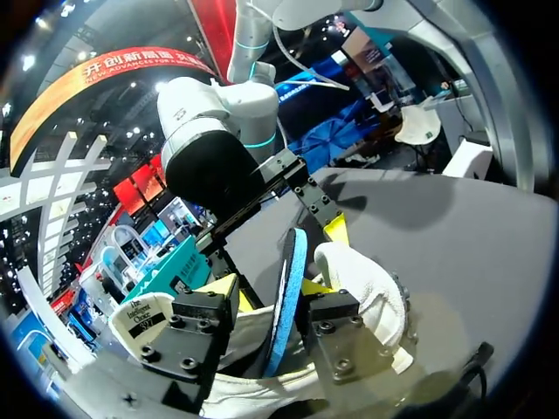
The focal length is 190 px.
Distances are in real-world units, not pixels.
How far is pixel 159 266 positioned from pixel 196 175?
0.73m

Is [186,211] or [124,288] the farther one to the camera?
[186,211]

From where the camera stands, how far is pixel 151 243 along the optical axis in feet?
16.94

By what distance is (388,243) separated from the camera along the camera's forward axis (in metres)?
0.22

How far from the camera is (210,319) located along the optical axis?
65 millimetres

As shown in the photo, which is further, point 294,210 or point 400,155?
point 400,155

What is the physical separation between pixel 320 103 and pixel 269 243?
7.923 ft

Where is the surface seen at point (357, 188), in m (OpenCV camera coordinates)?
(0.210, -0.050, 0.426)

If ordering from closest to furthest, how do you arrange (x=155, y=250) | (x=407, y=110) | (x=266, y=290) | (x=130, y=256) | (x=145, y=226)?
(x=266, y=290)
(x=407, y=110)
(x=130, y=256)
(x=155, y=250)
(x=145, y=226)

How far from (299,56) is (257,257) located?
675.6 centimetres

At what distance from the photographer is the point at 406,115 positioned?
1311mm

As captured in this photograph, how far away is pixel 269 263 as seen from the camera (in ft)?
1.35

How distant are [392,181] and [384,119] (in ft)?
12.03

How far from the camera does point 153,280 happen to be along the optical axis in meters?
0.35

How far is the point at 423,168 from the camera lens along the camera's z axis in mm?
1453

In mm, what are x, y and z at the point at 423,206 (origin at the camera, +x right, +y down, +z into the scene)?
(228, -4, 213)

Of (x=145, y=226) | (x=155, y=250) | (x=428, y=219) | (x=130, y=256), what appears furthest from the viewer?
(x=145, y=226)

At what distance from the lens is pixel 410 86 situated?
4.115 ft

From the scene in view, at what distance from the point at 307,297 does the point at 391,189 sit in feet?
1.08

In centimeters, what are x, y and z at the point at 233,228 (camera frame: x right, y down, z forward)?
(-4.1, 2.0, 18.8)

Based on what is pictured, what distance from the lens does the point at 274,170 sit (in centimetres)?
16.0

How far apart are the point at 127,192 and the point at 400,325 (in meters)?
7.56

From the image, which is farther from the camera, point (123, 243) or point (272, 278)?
point (123, 243)
